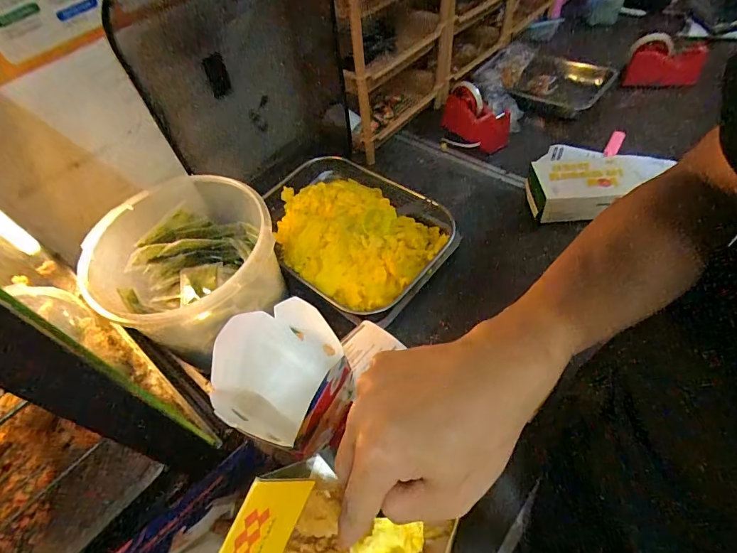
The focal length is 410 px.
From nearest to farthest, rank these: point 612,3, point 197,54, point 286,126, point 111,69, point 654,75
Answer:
point 111,69 → point 197,54 → point 286,126 → point 654,75 → point 612,3

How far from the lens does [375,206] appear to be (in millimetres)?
773

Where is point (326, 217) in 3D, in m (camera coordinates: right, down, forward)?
(-0.080, -0.113, 0.782)

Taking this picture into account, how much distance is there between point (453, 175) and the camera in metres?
0.892

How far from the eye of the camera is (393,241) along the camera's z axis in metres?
0.736

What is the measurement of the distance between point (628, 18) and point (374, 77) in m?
1.040

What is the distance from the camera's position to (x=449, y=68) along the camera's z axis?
1103 millimetres

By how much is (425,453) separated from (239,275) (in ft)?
1.172

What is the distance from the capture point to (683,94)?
1041mm

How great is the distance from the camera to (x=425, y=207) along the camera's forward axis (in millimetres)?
743

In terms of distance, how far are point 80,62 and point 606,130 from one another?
1.122m

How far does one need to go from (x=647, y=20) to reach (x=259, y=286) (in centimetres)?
152.4

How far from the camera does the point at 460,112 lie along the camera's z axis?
2.962 feet

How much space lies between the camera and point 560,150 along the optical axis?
0.911 metres

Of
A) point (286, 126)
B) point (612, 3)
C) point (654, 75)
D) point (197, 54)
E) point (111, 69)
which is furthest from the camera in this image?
point (612, 3)

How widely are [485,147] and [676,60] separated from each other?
54.5cm

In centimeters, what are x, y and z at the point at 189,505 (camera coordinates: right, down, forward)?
(-18.7, 23.9, 42.7)

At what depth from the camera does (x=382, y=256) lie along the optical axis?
70.1 cm

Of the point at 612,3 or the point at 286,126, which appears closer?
the point at 286,126

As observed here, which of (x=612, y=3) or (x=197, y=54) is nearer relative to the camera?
(x=197, y=54)

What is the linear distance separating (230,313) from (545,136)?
33.28 inches

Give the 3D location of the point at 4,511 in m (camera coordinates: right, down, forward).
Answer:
(-0.402, 0.260, 0.453)

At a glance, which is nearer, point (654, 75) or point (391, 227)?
point (391, 227)
